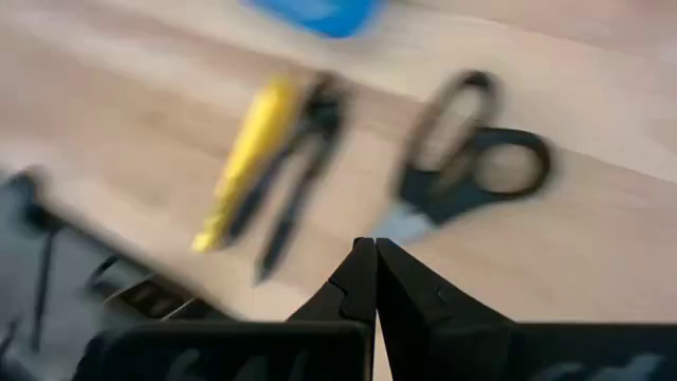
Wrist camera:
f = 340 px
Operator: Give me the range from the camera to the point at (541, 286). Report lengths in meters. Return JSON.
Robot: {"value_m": 0.180}
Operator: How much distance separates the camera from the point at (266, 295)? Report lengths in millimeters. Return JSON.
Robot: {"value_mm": 243}
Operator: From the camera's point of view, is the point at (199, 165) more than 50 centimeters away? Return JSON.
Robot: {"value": false}
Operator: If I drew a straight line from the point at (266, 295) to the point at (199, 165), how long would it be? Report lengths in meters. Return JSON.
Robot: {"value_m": 0.103}
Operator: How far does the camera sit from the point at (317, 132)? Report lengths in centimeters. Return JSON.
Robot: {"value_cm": 20.7}
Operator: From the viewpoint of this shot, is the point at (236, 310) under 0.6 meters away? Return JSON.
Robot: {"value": true}
